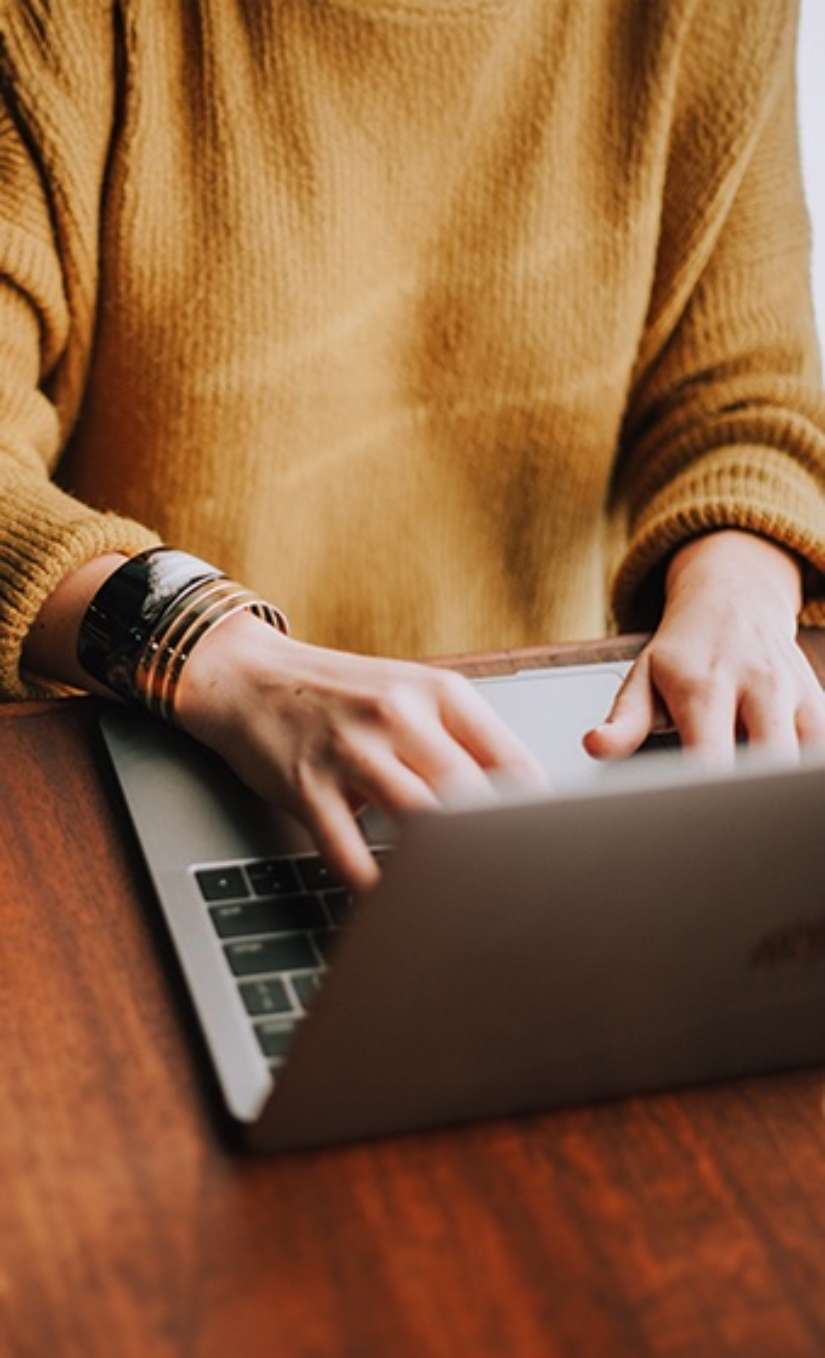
Prompt: Is the black beaded bracelet at (154,619) out past 200 centimetres from the camera?
Response: No

Prompt: Say which is more distant from the camera: the gold bangle bracelet at (190,634) or point (175,990).
Response: Looks like the gold bangle bracelet at (190,634).

Prompt: For this image, determine the depth of point (146,874).
Response: Depth: 81.3 centimetres.

